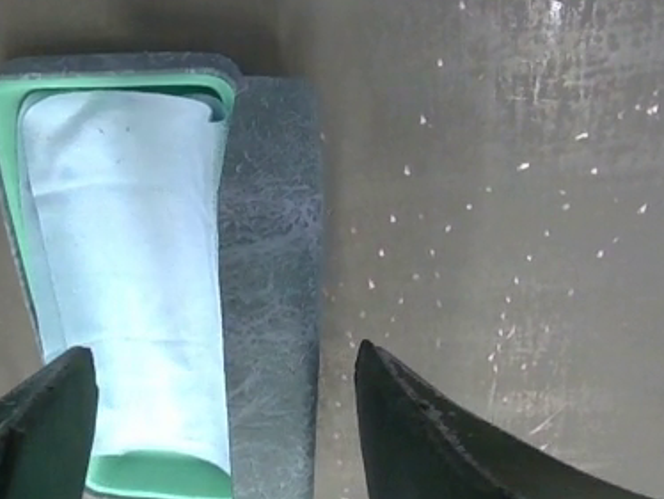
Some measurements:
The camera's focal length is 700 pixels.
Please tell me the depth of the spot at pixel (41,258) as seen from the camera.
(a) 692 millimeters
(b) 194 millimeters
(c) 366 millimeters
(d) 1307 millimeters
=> b
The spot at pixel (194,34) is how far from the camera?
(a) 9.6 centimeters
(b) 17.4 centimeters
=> b
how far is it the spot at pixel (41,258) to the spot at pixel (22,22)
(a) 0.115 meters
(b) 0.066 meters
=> b
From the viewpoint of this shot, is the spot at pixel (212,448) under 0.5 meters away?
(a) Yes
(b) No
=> a
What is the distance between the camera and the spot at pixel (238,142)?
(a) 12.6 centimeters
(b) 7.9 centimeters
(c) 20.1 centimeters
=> a
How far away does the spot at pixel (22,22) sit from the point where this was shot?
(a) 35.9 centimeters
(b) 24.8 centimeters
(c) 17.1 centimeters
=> c
